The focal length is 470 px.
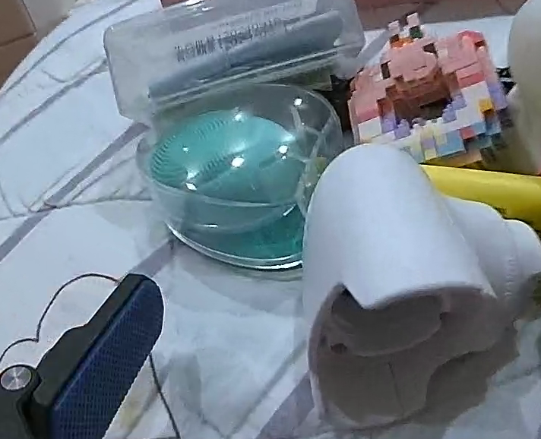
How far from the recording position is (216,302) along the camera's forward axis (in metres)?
0.135

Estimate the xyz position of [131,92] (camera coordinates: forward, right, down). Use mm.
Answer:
(151, -49, -41)

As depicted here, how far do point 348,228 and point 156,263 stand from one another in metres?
0.080

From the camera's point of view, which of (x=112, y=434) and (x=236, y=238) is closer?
(x=112, y=434)

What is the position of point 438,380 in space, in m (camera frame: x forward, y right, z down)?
(0.106, 0.040, 0.041)

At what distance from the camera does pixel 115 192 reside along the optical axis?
0.174 m

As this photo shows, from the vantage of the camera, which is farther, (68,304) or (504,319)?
(68,304)

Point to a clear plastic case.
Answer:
(234, 38)

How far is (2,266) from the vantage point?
16.2cm

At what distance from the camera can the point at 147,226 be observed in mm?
160

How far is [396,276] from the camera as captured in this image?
0.074m

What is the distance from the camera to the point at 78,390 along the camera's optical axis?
0.262 ft

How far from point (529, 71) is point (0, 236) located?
20.1 centimetres

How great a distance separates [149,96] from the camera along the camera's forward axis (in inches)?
6.05

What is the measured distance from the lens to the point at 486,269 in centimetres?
9.0

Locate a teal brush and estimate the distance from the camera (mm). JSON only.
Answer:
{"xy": [242, 167], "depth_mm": 136}

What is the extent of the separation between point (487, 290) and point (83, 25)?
12.01 inches

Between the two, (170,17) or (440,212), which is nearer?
(440,212)

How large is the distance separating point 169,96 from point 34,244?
78mm
